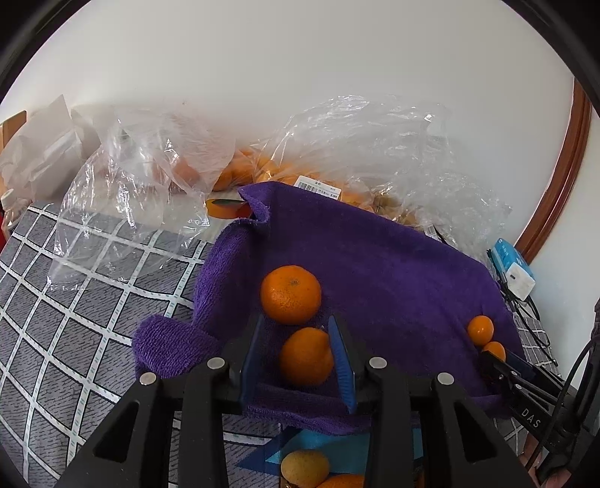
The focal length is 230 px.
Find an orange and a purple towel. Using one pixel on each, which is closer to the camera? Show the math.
Orange: at (290, 292), depth ≈ 14.2 cm
Purple towel: at (407, 294), depth ≈ 21.5 cm
Depths: 14.2 < 21.5
Closer to the camera: orange
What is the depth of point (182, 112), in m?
0.289
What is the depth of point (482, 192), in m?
0.276
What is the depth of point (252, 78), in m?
0.263
